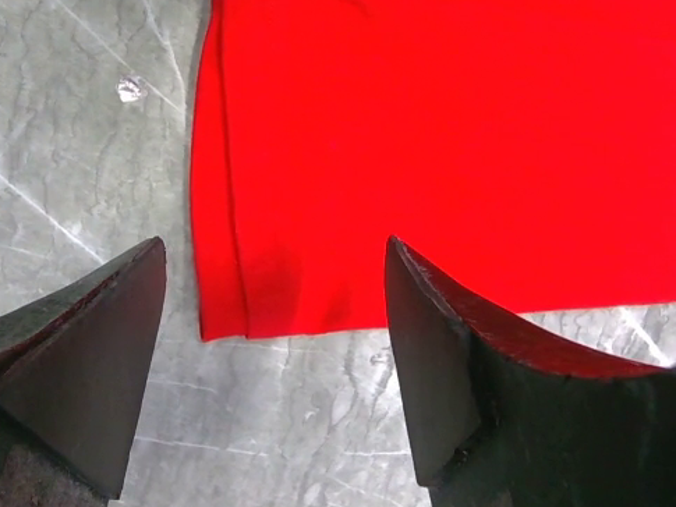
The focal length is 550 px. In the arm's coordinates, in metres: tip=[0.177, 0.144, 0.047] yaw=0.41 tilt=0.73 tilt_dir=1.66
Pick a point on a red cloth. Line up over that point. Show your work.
Red cloth: pixel (464, 55)
Going straight down, the gripper lands at: (245, 218)
Gap right in the image: about 0.081 m
Gap up in the image: about 0.055 m
Image right, in the arm's axes = (cos(yaw), sin(yaw)) = (cos(0.41), sin(0.41)) = (0.917, 0.399)
Image up, in the arm's axes = (-sin(yaw), cos(yaw)) = (-0.399, 0.917)
Move = gap right * image right + gap up * image up = 0.081 * (0.917, 0.399) + 0.055 * (-0.399, 0.917) = (0.052, 0.083) m
Target = tip + move = (0.177, 0.144) + (0.052, 0.083) = (0.229, 0.227) m
Length of the move = sqrt(0.052^2 + 0.083^2) = 0.098 m
Lined up before moving (within 0.02 m)? 0.098 >= 0.02, so no
